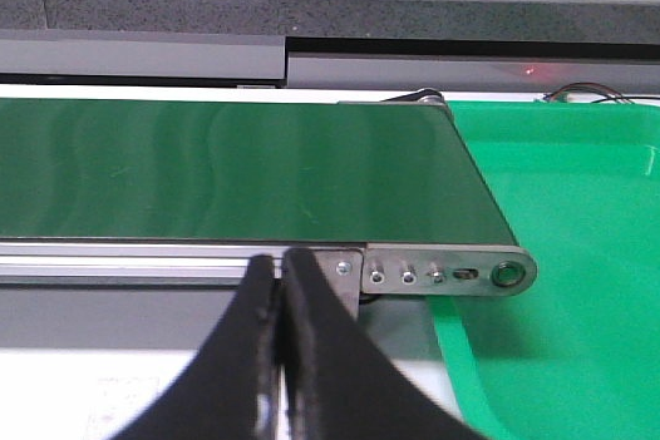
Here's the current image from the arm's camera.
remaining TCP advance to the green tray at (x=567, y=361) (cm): 16.0
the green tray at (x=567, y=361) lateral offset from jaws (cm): right by 14.5
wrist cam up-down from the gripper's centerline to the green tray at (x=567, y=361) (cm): down by 15.1
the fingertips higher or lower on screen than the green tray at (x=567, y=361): higher
